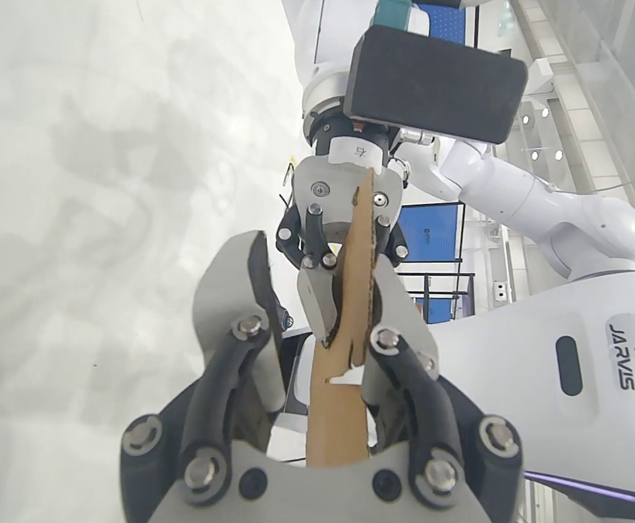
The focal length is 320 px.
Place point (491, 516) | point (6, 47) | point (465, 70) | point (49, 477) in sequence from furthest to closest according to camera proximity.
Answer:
point (49, 477) → point (6, 47) → point (465, 70) → point (491, 516)

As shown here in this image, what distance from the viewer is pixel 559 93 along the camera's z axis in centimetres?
466.3

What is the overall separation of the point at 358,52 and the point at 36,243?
22.7 centimetres

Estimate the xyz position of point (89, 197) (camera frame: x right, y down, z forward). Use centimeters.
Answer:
(-17.3, -4.9, 23.6)

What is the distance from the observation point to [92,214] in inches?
9.40

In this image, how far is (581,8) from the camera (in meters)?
4.28

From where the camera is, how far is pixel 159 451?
0.07 m

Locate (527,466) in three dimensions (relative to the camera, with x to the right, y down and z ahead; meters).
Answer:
(0.261, 0.255, 0.368)

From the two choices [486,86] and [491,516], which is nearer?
[491,516]

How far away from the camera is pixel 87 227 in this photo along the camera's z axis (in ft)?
0.77

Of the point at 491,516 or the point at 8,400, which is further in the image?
the point at 8,400

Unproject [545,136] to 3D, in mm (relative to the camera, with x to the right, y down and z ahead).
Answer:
(3729, -2052, 4951)

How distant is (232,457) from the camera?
0.205 ft

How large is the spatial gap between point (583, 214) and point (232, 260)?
568 mm

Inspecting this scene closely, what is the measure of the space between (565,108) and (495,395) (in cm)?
605.4

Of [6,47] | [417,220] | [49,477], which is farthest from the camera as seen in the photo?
[417,220]

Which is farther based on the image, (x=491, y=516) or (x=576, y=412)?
(x=576, y=412)

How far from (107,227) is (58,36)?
13.9cm

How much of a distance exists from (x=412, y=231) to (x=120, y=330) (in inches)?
156.47

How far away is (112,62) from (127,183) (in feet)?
0.32

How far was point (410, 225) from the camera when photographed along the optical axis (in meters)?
3.95

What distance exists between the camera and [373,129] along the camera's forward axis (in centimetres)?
21.7

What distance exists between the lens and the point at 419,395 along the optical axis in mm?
72
